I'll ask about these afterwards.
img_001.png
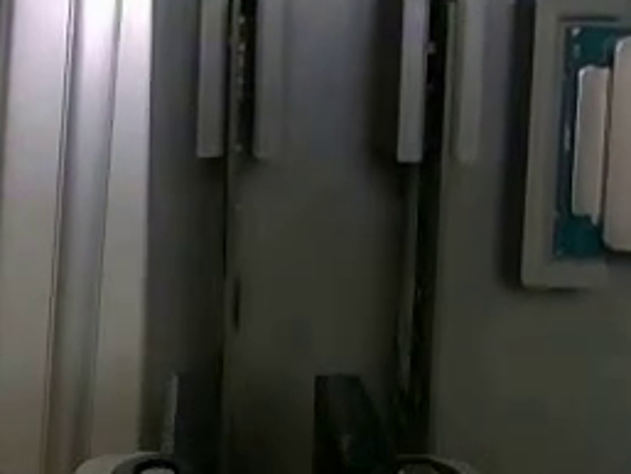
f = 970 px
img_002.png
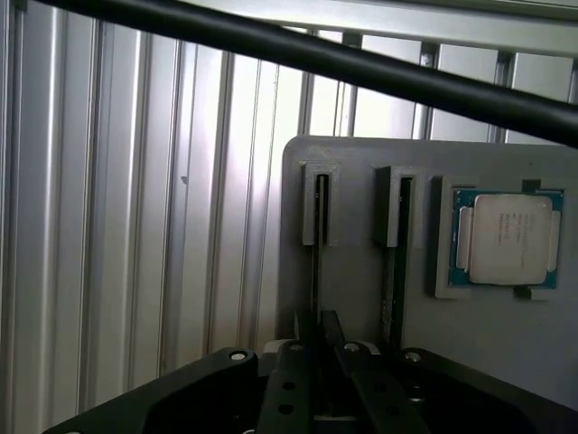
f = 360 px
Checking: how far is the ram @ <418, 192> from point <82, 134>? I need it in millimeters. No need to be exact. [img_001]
70
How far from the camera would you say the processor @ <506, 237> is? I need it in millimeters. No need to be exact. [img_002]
163
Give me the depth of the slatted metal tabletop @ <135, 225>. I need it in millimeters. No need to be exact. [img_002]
178
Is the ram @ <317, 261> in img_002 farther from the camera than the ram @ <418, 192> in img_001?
no
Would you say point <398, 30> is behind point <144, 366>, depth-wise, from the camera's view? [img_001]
no
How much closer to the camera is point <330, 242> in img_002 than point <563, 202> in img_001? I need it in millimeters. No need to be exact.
44
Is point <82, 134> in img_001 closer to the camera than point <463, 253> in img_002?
no
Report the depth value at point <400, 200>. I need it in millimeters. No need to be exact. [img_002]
155
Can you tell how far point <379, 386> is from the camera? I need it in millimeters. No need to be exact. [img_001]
209
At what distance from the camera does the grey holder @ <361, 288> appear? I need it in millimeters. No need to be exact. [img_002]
177
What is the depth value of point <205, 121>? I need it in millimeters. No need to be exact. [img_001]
173
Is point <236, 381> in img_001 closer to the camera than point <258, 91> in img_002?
no
